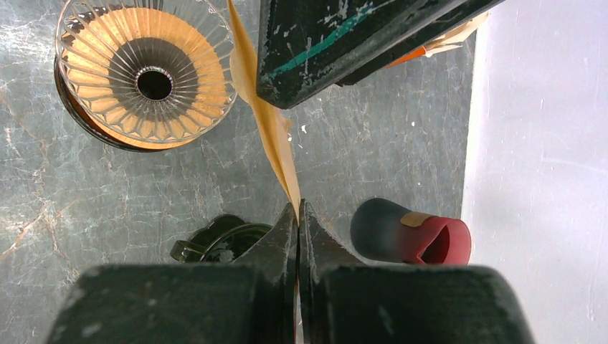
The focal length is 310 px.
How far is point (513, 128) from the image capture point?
0.533 meters

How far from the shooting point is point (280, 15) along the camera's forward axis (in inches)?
3.17

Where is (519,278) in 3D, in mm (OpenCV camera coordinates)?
(359, 175, 509)

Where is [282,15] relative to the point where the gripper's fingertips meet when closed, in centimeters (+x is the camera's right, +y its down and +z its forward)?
(-0.4, -5.8, -6.9)

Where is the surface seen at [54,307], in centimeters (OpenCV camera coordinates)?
(-22.2, 12.0, 27.5)

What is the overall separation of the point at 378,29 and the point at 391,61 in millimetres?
53

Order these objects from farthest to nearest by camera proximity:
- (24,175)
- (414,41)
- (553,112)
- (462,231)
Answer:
(553,112), (462,231), (24,175), (414,41)

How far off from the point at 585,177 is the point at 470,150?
0.168 metres

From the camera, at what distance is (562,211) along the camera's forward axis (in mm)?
467

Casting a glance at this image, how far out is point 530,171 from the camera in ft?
1.663

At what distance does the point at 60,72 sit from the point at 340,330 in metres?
0.246

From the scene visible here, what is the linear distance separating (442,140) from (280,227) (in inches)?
19.76

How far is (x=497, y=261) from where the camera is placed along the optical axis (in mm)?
538

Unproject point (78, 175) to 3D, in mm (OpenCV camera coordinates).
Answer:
(-204, 2, 280)

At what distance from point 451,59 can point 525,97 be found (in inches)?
5.44

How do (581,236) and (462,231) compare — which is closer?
(462,231)

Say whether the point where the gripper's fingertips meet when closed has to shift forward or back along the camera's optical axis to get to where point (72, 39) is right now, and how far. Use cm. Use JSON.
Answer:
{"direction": "forward", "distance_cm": 4.8}

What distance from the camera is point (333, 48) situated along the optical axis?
0.076 metres

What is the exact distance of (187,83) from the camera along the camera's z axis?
0.780ft

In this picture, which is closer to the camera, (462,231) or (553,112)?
(462,231)

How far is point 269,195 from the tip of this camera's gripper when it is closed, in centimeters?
23.0

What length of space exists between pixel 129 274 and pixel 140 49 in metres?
0.233

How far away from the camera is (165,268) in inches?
1.34

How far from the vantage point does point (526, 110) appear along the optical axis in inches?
20.40

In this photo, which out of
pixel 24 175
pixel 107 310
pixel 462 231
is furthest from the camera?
pixel 462 231

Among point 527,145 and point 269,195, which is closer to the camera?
point 269,195

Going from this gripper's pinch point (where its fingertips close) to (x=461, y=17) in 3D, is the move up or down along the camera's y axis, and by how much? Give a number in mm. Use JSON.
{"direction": "up", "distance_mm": 66}
